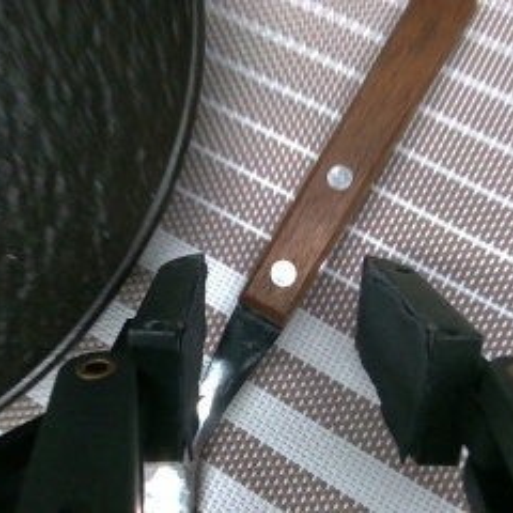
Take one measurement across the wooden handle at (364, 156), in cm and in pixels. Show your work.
True size ≈ 1.3 cm
Opposite edges: (332, 138), (384, 168)
Apparent size = √((384 − 332)² + (168 − 138)²) = 60 px
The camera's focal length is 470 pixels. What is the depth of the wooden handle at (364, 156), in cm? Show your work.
Depth = focal length × true size ÷ apparent size = 470 × 1.3 ÷ 60 = 10.2 cm
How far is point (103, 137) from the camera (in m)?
0.120
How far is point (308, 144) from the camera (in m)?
0.132
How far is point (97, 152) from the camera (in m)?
0.119
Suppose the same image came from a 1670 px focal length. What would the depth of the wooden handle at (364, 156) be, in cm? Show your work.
Depth = focal length × true size ÷ apparent size = 1670 × 1.3 ÷ 60 = 36.2 cm
